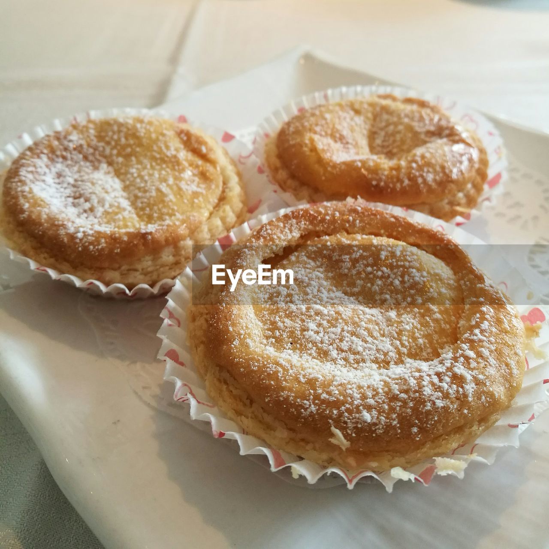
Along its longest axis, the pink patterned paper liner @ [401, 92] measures 8cm.
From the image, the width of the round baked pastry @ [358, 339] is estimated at 8cm.
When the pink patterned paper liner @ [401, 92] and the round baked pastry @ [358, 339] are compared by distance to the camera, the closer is the round baked pastry.
